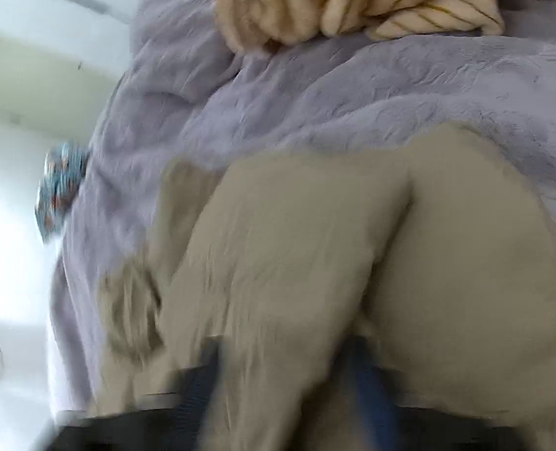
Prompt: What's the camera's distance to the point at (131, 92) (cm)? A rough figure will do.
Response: Approx. 47 cm.

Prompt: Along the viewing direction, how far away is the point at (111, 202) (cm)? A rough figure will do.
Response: Approx. 50 cm.

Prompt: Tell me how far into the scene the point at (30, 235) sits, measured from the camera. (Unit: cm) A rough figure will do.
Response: Approx. 157 cm.

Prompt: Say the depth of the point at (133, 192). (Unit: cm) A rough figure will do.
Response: Approx. 45 cm.

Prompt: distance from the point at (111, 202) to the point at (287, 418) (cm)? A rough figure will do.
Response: Approx. 53 cm.

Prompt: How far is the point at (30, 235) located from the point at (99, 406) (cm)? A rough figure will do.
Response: Approx. 198 cm.

